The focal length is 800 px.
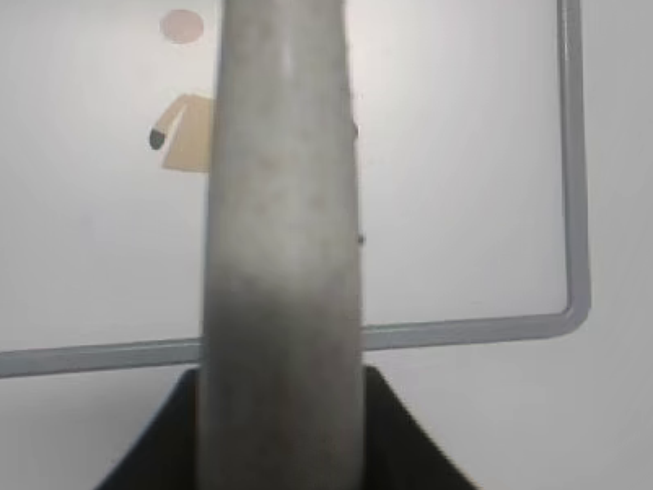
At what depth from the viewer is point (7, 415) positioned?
0.264 meters

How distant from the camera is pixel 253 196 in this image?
3.28 inches

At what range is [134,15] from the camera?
0.846ft

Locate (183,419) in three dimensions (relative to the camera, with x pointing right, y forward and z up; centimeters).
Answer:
(-1.8, 9.8, -2.2)

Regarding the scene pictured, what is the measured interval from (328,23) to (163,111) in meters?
0.181

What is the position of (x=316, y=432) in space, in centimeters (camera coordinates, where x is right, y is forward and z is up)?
(-0.1, 8.4, -2.0)

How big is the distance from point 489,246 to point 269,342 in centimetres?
20.0

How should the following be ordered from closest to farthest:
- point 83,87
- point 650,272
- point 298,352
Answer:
point 298,352 → point 83,87 → point 650,272

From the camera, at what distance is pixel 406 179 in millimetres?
269

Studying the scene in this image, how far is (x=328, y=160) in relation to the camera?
0.281ft

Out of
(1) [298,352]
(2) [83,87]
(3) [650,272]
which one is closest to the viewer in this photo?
(1) [298,352]

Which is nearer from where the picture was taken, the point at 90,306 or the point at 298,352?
the point at 298,352

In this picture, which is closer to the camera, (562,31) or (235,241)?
(235,241)

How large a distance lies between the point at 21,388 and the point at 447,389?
145mm

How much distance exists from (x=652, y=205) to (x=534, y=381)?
0.239ft

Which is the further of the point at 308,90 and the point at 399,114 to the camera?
the point at 399,114

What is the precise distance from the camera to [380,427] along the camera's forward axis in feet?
0.319

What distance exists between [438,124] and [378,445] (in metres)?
0.190

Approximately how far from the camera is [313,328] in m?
0.083

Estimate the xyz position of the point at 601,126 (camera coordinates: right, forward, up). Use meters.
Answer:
(0.093, 0.279, 0.040)

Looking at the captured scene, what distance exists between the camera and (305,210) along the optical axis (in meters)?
0.083

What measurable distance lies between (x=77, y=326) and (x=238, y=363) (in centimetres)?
19.2

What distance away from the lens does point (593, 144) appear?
0.915 feet
